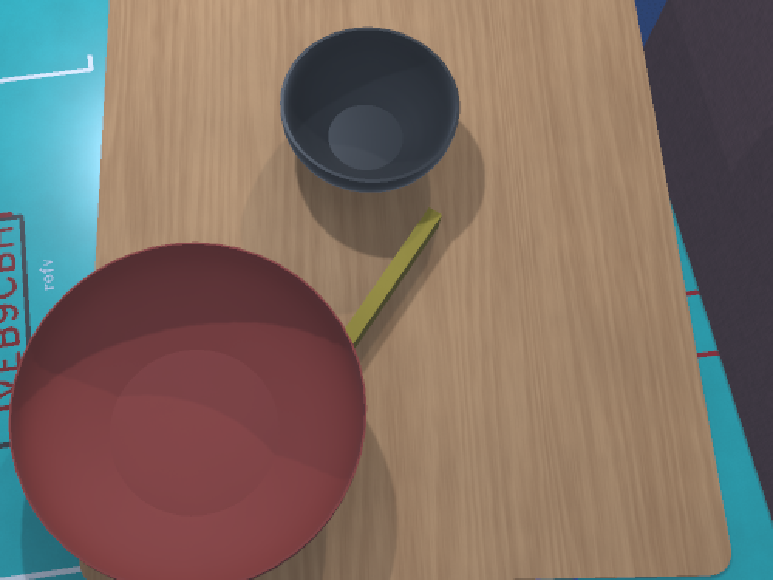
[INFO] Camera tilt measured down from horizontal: 68°
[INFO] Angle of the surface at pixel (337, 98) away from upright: 57°
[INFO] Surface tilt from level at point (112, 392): 22°
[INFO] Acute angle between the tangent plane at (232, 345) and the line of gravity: 67°
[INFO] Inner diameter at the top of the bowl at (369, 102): 9.3 cm
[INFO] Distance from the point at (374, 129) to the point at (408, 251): 8.4 cm
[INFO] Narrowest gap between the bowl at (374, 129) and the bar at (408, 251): 1.6 cm
